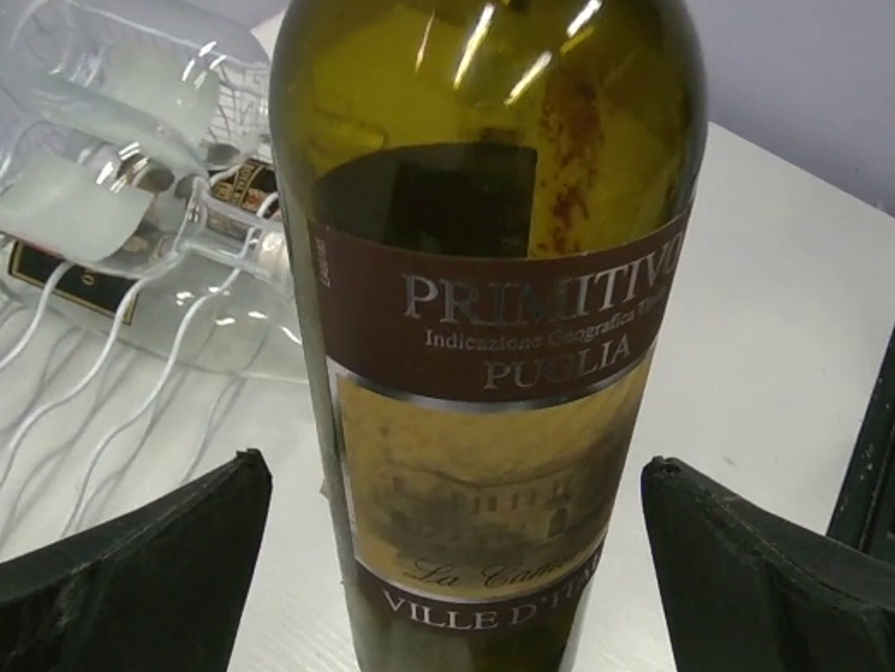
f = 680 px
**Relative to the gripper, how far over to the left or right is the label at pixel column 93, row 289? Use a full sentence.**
Seen from the wrist camera, the label at pixel column 93, row 289 is offset from the fingertips by 23.9 cm left.

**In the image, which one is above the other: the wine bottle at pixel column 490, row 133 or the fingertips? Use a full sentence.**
The wine bottle at pixel column 490, row 133 appears above the fingertips in the image.

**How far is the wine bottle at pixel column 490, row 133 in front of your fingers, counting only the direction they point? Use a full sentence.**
Along where the gripper points, the separation between its tips and the wine bottle at pixel column 490, row 133 is 0.6 cm.

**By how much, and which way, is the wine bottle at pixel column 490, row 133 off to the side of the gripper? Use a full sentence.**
To be in line with the wine bottle at pixel column 490, row 133, the fingertips should slide 0.7 cm right.

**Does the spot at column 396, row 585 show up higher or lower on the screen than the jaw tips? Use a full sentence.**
The spot at column 396, row 585 is lower in the image.

